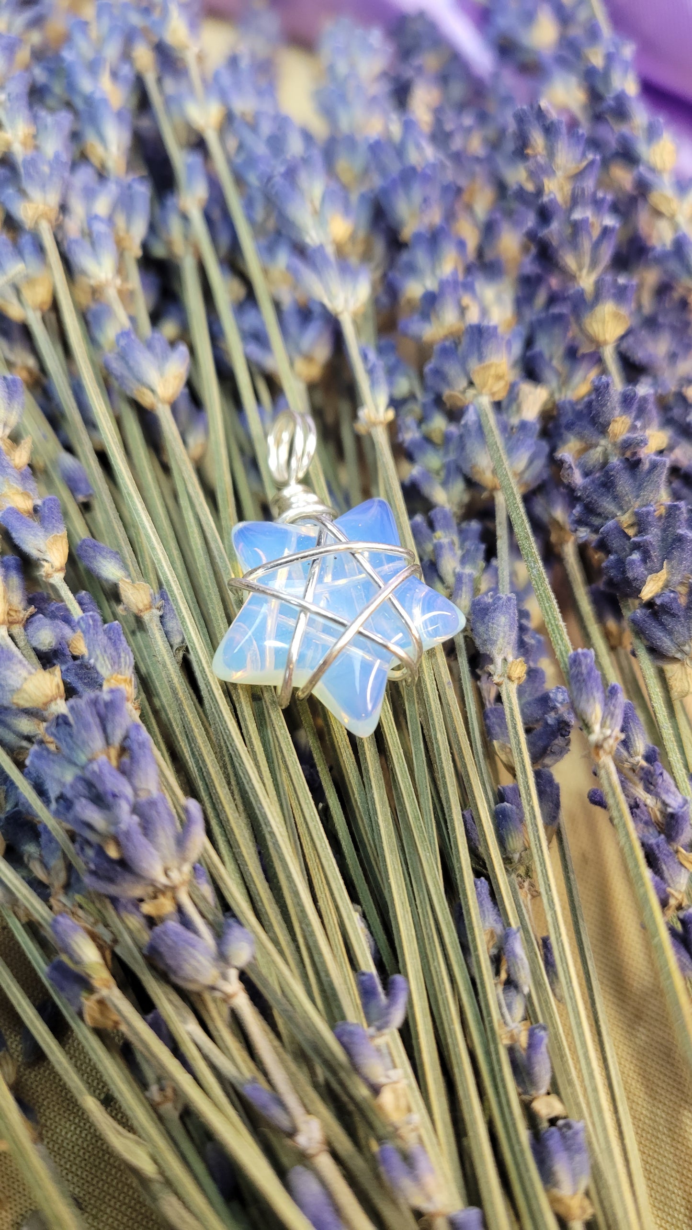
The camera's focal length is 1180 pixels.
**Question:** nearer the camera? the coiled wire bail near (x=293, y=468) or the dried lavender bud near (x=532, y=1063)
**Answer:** That's the dried lavender bud.

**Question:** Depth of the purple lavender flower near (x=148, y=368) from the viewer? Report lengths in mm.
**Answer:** About 109 mm.

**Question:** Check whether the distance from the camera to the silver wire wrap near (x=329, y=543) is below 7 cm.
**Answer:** no

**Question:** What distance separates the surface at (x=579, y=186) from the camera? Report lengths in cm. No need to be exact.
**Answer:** The camera is 12 cm from the surface at (x=579, y=186).

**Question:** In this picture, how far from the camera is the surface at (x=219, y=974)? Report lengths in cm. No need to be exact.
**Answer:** Around 8 cm.

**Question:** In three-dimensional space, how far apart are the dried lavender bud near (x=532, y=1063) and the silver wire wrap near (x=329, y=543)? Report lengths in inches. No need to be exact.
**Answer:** It comes to 2 in.

